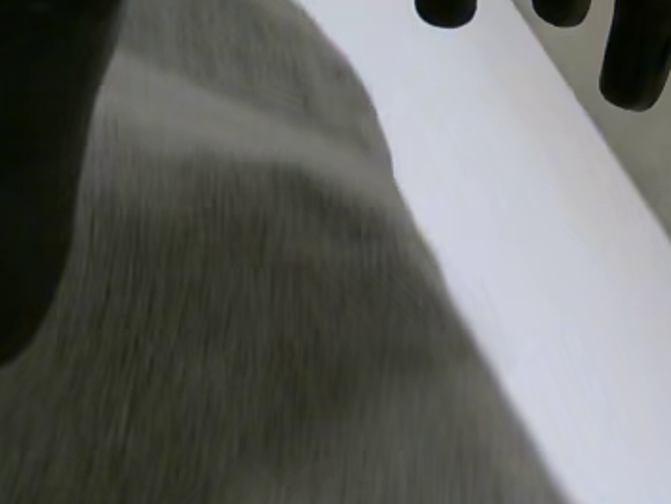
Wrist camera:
From the camera's point of view, which is nearer: point (624, 347) or point (654, 193)?
Answer:
point (624, 347)
depth of point (588, 396)
No need to be exact.
Answer:
0.39 metres
Of the two, point (611, 253) and point (670, 181), which is closest to the camera?
Answer:
point (611, 253)
How far back from the lens is point (666, 461)? No need to be exact.
Answer:
0.40 metres
